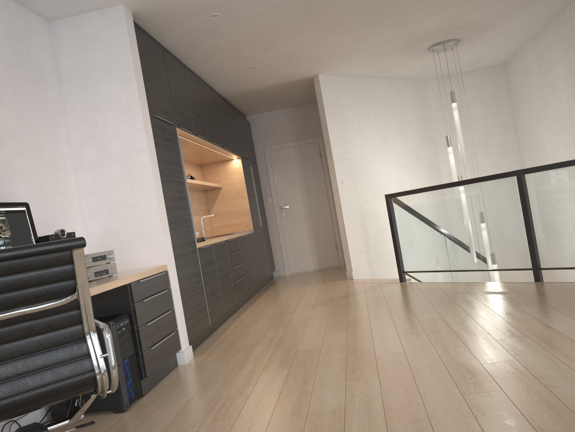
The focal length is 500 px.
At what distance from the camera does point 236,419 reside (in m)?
2.46

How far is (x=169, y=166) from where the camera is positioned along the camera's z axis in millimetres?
4094

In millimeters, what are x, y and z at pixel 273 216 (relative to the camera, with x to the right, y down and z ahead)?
(-227, 5, 8208)

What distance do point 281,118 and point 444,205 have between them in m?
3.84

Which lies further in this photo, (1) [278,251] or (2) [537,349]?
(1) [278,251]

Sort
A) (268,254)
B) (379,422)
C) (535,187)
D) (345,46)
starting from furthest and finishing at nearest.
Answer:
1. (268,254)
2. (345,46)
3. (535,187)
4. (379,422)

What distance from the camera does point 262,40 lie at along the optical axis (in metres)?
4.93

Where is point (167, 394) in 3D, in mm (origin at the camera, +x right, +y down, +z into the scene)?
(-731, 1086, 3035)

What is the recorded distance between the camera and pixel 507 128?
7.72 meters

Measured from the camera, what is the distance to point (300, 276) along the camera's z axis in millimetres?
7750

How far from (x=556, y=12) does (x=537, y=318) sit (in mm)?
4040

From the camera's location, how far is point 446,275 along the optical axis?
241 inches

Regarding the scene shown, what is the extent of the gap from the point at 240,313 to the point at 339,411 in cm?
319

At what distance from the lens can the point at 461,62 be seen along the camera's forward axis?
7167mm

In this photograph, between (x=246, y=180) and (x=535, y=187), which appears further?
(x=246, y=180)

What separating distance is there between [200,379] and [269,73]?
3996 mm

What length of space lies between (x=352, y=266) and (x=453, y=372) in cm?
391

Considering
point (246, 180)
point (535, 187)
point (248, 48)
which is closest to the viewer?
point (535, 187)

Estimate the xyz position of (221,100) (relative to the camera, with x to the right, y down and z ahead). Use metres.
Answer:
(-0.85, -1.49, 6.41)

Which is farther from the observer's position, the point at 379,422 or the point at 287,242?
the point at 287,242

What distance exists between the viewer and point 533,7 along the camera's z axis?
5337mm

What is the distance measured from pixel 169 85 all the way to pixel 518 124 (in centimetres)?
554

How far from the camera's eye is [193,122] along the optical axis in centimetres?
498
